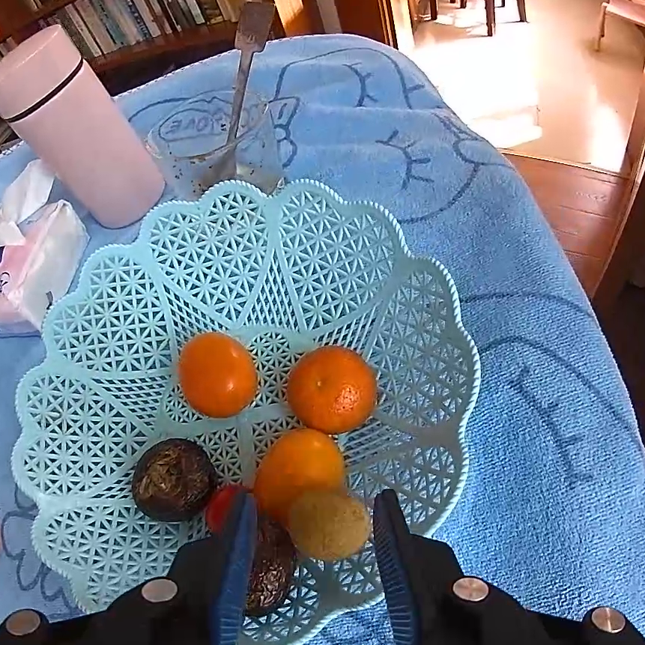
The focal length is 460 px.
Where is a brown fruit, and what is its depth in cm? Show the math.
Location: (329, 524)
Opposite edges: (323, 489), (333, 562)
Apparent size = √((333 − 323)² + (562 − 489)²) = 74 px
Actual size ≈ 2.8 cm
Distance from the camera = focal length × actual size / apparent size = 460 × 2.8 / 74 = 17.4 cm
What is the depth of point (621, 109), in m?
1.28
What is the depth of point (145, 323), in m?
0.25
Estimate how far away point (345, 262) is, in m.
0.22
